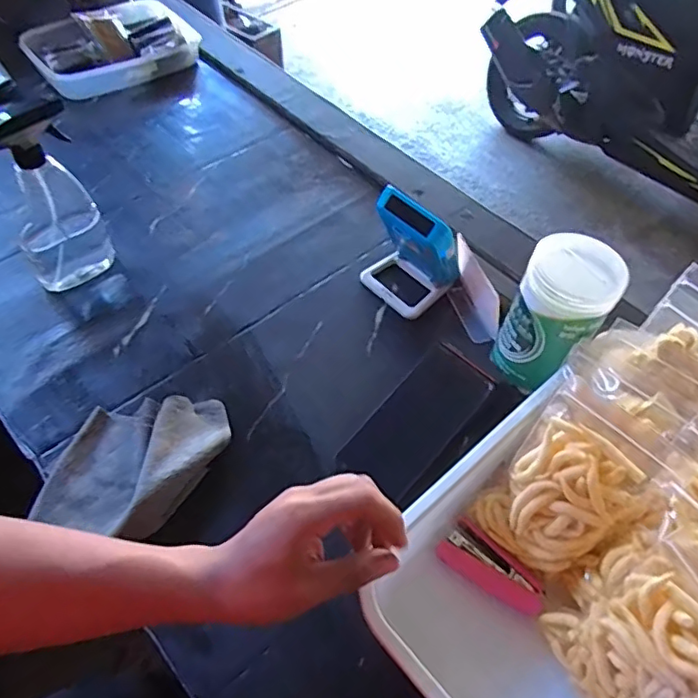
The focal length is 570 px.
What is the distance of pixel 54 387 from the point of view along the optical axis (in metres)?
0.635

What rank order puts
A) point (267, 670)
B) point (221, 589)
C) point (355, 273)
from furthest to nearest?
1. point (355, 273)
2. point (267, 670)
3. point (221, 589)

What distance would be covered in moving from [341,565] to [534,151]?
8.115 feet

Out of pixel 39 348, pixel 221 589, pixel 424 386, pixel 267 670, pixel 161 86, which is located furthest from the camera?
pixel 161 86

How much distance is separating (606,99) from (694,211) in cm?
54.1

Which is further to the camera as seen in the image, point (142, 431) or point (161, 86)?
point (161, 86)

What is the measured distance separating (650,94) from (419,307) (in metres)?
1.854

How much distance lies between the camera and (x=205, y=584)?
38.4 cm

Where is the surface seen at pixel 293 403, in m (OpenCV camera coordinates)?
(-0.063, 0.062, 0.638)

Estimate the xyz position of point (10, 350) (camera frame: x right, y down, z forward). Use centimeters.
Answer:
(-39.6, 0.2, 66.1)

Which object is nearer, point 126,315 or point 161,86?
point 126,315

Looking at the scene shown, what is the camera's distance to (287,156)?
34.66 inches

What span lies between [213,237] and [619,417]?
1.831 ft

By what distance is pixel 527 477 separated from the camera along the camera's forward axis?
498 millimetres

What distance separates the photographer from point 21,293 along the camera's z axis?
708mm

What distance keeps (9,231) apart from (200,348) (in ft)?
1.041

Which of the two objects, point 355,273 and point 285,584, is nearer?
point 285,584

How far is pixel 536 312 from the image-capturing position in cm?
56.6

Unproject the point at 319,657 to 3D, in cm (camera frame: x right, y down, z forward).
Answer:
(-2.6, 26.7, 48.9)

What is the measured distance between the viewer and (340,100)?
8.675ft

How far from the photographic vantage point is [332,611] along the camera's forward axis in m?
0.508

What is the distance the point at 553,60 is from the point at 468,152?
0.468m

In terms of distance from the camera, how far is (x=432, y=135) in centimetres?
252.6
